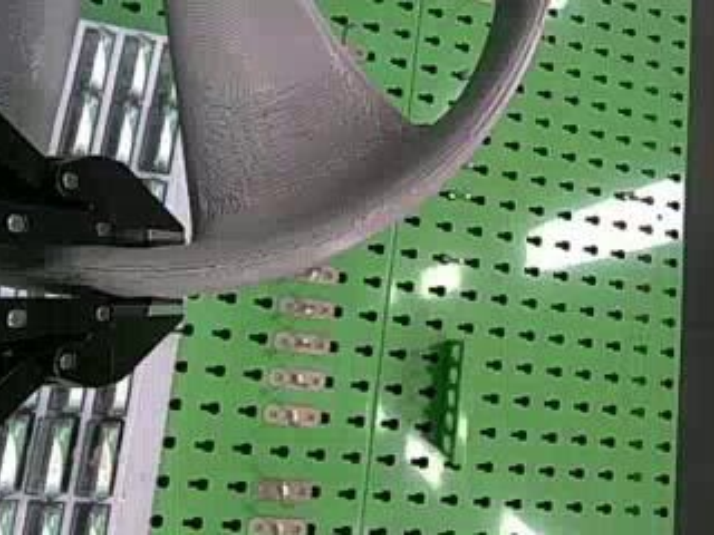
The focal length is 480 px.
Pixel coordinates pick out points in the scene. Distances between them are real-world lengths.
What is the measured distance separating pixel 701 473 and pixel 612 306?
1.208ft

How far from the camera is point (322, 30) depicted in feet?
0.509

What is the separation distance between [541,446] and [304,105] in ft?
2.310

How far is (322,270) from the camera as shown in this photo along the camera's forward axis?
2.286ft

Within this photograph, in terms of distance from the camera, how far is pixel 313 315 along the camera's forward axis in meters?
0.687

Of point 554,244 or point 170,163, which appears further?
point 554,244

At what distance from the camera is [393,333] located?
2.295 feet

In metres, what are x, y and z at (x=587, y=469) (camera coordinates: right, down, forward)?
(0.352, 0.308, 0.713)

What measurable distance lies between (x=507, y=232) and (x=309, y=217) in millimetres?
649

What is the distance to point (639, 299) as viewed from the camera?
75.9cm

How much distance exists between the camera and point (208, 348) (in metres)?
0.663

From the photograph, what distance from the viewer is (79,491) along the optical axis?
48.2 centimetres

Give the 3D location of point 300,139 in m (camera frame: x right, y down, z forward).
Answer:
(-0.018, -0.041, 0.154)

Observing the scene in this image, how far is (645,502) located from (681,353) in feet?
0.903

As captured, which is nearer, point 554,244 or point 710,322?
point 554,244

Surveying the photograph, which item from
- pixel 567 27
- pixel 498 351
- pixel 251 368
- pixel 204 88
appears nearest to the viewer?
pixel 204 88

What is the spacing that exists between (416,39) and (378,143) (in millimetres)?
690

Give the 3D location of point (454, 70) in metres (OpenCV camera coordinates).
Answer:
(0.155, -0.315, 0.764)

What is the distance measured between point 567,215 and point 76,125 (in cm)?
68.8

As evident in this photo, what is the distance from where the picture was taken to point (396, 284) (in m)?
0.708

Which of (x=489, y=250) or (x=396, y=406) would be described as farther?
(x=489, y=250)

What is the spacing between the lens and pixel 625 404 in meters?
0.734

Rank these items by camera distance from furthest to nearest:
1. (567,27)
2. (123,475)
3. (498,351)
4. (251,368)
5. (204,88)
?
1. (567,27)
2. (498,351)
3. (251,368)
4. (123,475)
5. (204,88)
